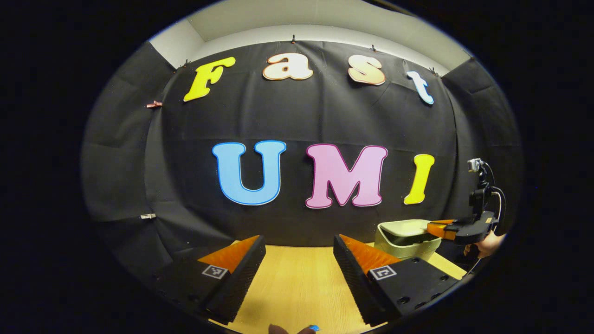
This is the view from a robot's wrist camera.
Which is at less depth: pixel (x=359, y=262) or pixel (x=397, y=171)?
=> pixel (x=359, y=262)
Check whether the distance from the camera to pixel (x=273, y=117) exceeds 10 inches.
=> yes
distance camera pixel (x=192, y=115)
Report lengths in inches.
=> 22.8 inches
Would you say pixel (x=327, y=222) lies more than 40 inches from where the camera is?
=> no
Judging from the image, how far is pixel (x=398, y=192) from pixel (x=192, y=115)? Report lengths in inches.
=> 43.9 inches
Tell me if pixel (x=398, y=192) is beyond 40 inches from the camera.
=> no
How far is pixel (x=230, y=86) from where the picture was taken? Report lengths in inches.
=> 22.2 inches
